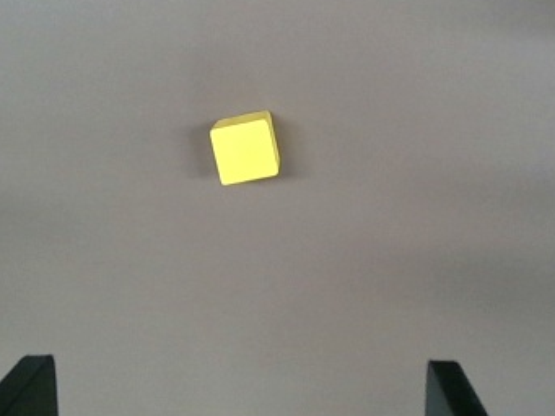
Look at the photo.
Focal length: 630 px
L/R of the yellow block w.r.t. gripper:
Left.
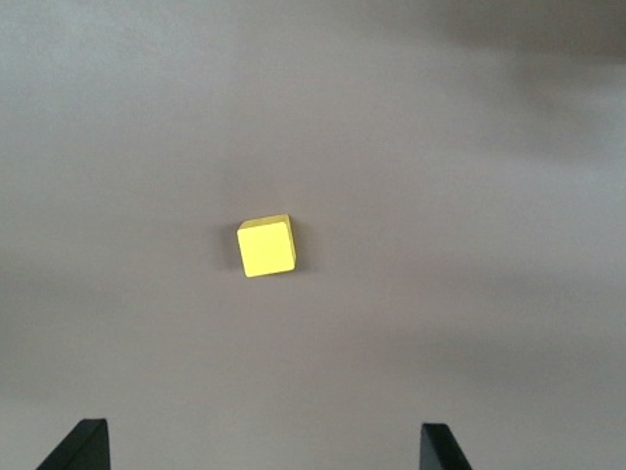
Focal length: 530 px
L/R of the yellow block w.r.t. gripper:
Left.
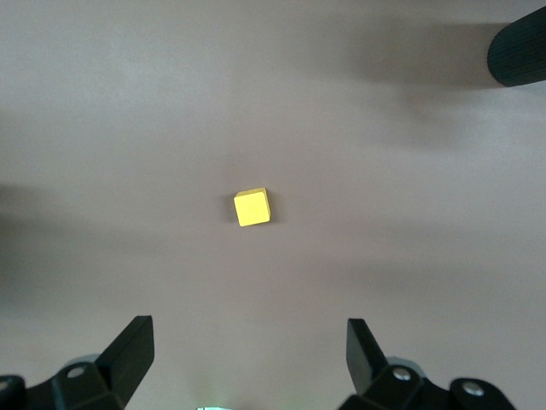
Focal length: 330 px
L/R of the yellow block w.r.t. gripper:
Left.
